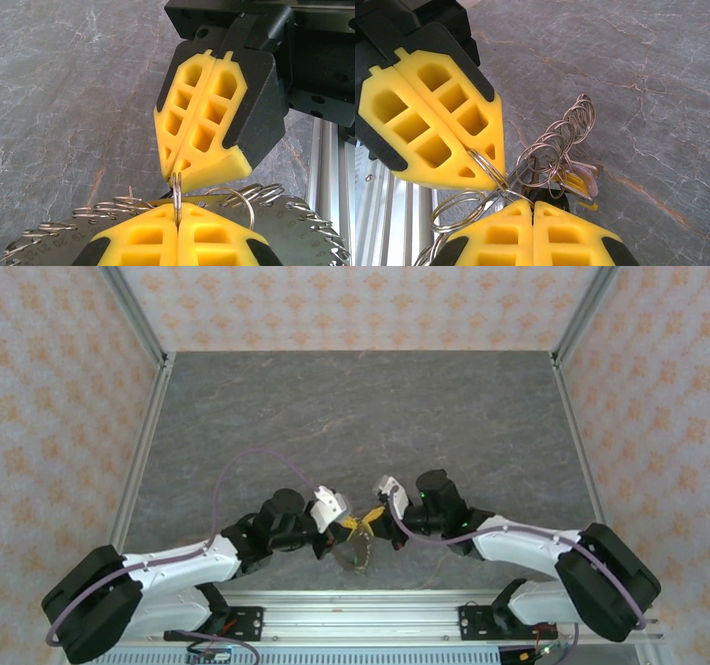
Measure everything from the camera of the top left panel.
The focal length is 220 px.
What depth would a depth sensor at the camera report for the spot at (80, 51) in millimetres?
=> roughly 307 millimeters
Relative to the camera, is the spot at (165, 217) nearer than the spot at (335, 85)? Yes or no?
=> yes
What depth would a depth sensor at the camera report for the spot at (96, 227) in millimetres?
=> roughly 107 millimeters
What's the camera's distance to the spot at (199, 226) in millimetres?
=> roughly 72 millimeters
